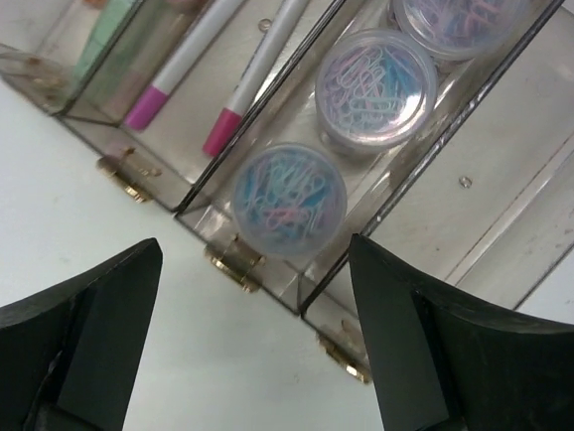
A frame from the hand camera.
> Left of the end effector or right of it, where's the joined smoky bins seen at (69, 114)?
Left, that's it.
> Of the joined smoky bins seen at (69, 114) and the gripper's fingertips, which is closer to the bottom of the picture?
The gripper's fingertips are closer to the bottom edge than the joined smoky bins seen at (69, 114).
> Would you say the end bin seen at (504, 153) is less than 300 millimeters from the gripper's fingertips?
yes
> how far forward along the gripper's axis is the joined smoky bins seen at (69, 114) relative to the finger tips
3.3 inches from the fingertips.
